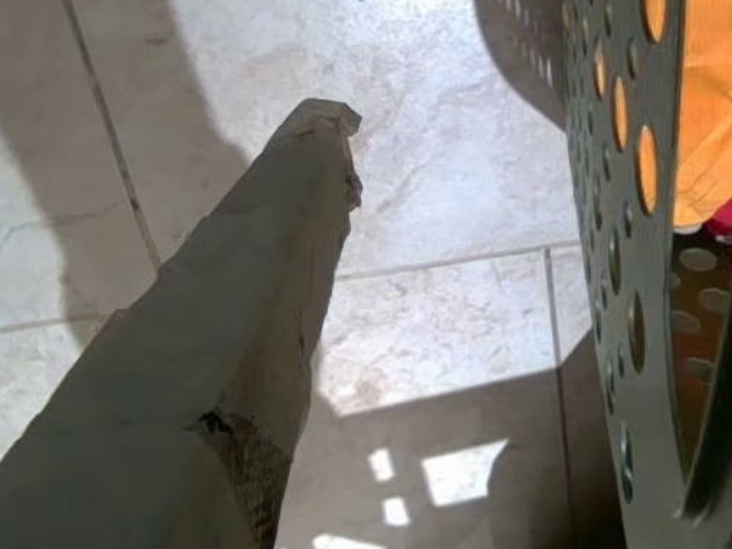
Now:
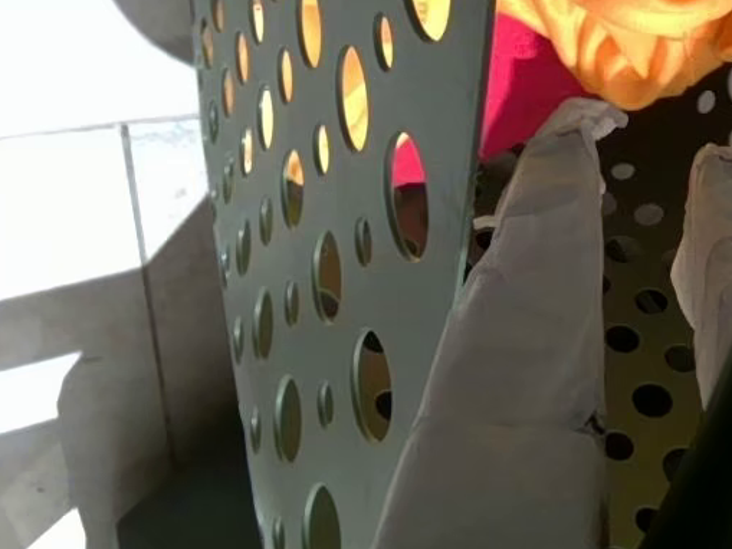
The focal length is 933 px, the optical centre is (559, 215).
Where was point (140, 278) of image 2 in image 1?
[555, 376]
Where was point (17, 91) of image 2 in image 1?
[472, 223]
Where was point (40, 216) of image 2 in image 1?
[484, 324]
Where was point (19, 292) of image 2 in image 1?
[466, 387]
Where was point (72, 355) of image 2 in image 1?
[501, 442]
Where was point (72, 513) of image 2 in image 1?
out of view
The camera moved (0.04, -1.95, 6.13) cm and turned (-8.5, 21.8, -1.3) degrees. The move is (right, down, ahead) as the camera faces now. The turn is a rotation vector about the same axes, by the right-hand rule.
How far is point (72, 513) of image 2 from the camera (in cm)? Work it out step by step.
Same point in image 1: out of view, so can't triangulate
Depth ≈ 55.9 cm
